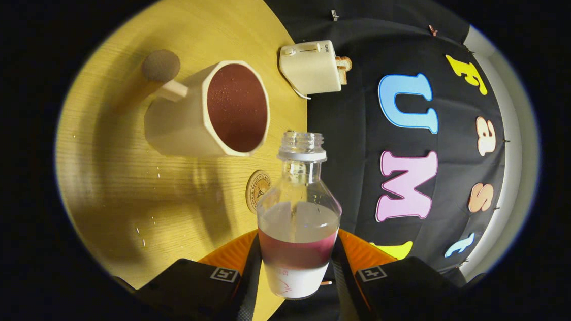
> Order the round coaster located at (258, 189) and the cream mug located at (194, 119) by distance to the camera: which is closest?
cream mug
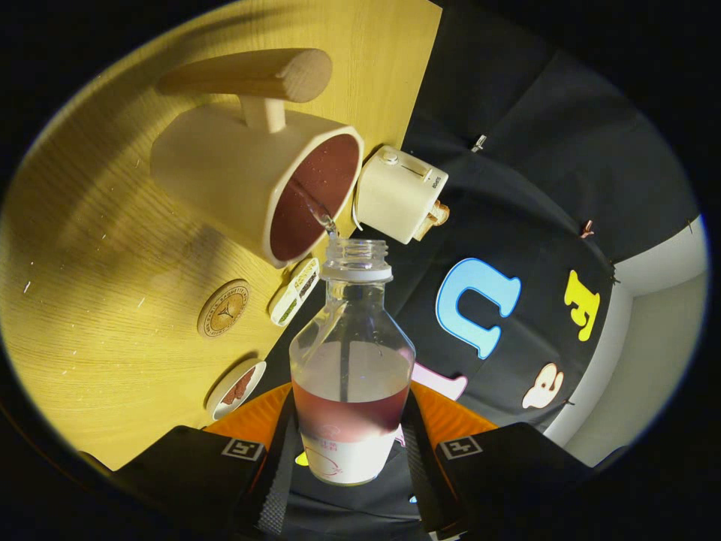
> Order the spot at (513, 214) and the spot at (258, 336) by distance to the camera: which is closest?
spot at (258, 336)
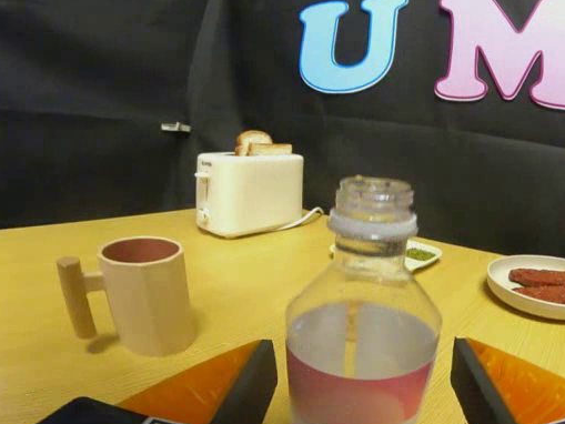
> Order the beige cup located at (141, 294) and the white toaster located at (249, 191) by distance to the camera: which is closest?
beige cup
